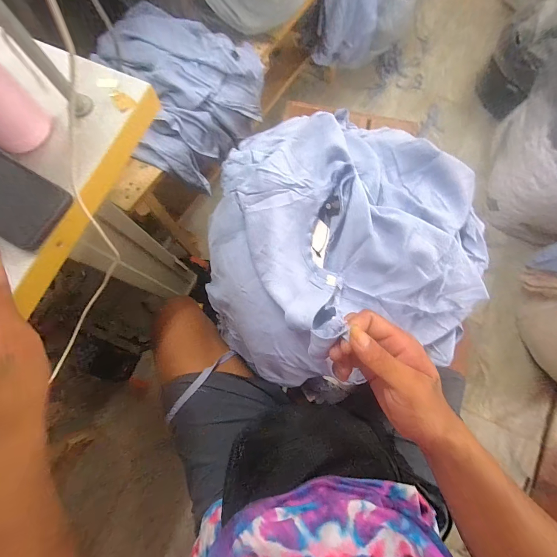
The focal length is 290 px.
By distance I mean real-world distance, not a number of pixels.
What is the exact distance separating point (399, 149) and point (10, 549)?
54.8 cm

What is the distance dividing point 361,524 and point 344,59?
4.131ft

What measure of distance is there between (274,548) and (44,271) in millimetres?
385

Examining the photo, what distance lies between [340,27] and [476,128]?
2.378ft

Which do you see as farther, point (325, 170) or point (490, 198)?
point (490, 198)

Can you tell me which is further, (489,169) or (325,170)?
(489,169)

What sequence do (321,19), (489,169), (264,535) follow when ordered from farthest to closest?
(489,169) > (321,19) > (264,535)

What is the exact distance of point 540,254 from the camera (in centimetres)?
93.1

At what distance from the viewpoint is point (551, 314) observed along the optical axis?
88.9cm

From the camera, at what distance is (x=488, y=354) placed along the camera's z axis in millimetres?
994

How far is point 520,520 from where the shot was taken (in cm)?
25.8

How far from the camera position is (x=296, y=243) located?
1.280 feet

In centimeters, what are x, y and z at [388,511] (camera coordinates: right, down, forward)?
(12.5, 26.5, 32.9)

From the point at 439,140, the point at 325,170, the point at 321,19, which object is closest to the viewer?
the point at 325,170

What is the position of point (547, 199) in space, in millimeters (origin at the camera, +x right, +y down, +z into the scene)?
(854, -252, 916)

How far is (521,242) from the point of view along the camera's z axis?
3.500 feet

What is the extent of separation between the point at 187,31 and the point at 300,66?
2.019 ft

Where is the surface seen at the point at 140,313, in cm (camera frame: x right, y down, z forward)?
(-49.4, 12.4, 103.3)

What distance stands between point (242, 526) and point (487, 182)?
1.289m

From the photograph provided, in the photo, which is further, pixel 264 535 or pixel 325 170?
pixel 325 170

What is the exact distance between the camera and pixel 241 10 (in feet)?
2.176

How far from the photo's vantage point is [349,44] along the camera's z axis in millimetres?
955

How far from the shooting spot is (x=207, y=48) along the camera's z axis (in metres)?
0.641
